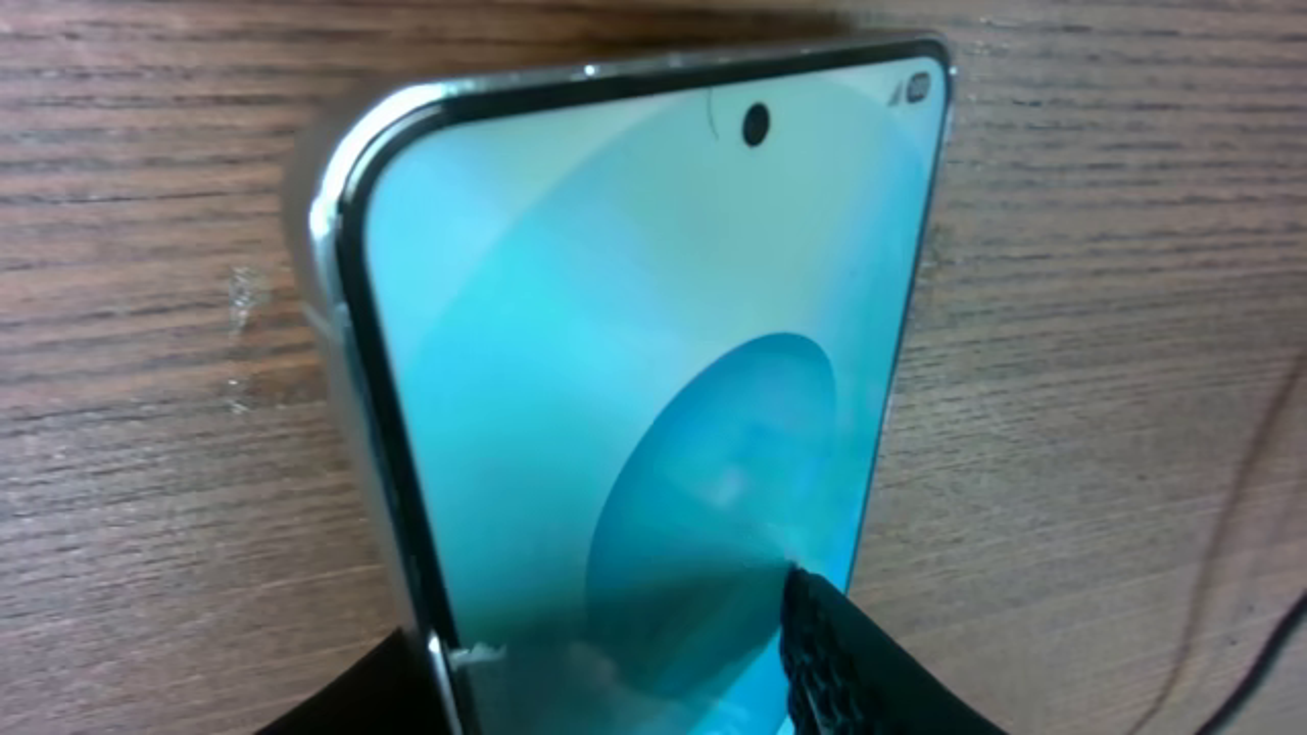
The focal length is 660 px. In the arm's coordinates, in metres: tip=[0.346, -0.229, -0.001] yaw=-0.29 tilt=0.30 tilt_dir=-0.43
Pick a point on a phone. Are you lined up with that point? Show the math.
Phone: at (605, 241)
Going straight down, the gripper lands at: (648, 601)
Offset right in the picture ≈ -0.006 m
Offset up in the picture ≈ 0.057 m
Picture right, in the arm's axes = (cos(yaw), sin(yaw)) = (cos(-0.29), sin(-0.29)) = (0.958, -0.286)
Picture up, in the arm's axes = (-sin(yaw), cos(yaw)) = (0.286, 0.958)
Move = offset right · picture right + offset up · picture up = -0.006 · (0.958, -0.286) + 0.057 · (0.286, 0.958) = (0.011, 0.056) m
New position = tip + move = (0.346, -0.229) + (0.011, 0.056) = (0.357, -0.173) m
Distance to move = √(0.011² + 0.056²) = 0.057 m
Lined up (within 0.02 m)? 0.057 ≥ 0.02, so no
